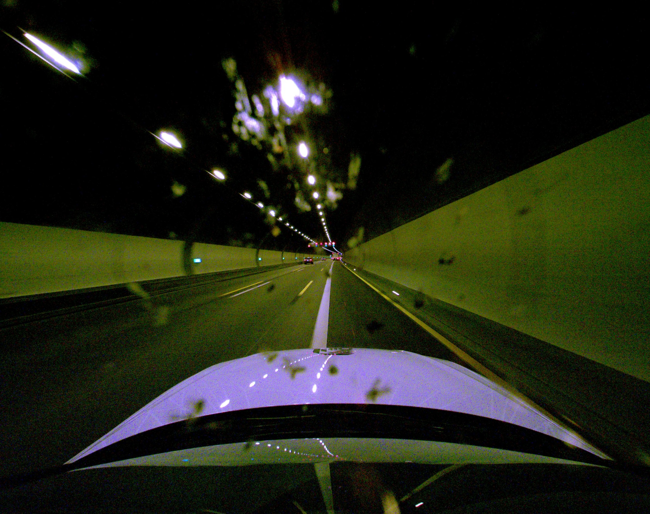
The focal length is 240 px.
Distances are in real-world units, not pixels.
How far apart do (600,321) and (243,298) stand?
9.53m

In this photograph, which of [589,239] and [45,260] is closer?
[589,239]

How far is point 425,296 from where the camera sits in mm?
8405

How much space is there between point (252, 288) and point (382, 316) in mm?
8337

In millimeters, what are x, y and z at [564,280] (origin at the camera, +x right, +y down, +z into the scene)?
(3758, 392, 3897)

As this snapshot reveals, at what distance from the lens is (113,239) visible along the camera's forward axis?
565 inches

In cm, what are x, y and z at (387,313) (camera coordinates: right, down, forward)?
(155, 154, 650)

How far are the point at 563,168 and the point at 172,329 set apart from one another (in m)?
7.97

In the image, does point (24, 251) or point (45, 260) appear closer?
point (24, 251)

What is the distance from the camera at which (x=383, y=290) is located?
10.7 m

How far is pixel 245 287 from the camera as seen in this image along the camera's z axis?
12.8m

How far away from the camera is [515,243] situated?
499 cm

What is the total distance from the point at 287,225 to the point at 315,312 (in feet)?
127

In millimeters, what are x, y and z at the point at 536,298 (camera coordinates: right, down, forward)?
(3718, 751, 4371)

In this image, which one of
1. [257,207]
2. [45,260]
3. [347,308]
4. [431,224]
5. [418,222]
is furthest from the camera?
[257,207]

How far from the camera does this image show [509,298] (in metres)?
4.99

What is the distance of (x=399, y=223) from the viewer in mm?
12736

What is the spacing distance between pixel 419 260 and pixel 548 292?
6219mm

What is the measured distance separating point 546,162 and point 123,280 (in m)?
19.8

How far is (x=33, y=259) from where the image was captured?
1062cm

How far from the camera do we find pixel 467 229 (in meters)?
6.68

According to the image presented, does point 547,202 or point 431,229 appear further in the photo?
point 431,229

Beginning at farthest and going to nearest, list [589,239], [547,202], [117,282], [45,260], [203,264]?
1. [203,264]
2. [117,282]
3. [45,260]
4. [547,202]
5. [589,239]
